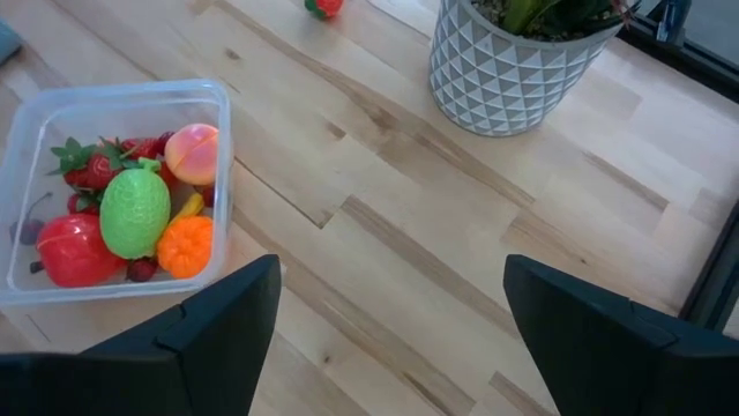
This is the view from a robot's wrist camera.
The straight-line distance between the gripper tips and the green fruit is 256 mm.
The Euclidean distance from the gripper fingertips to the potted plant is 216 mm.
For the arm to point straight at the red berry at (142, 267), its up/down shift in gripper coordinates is 97 mm down.
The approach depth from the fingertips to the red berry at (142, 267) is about 171 mm.
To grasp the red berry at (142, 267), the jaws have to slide left.
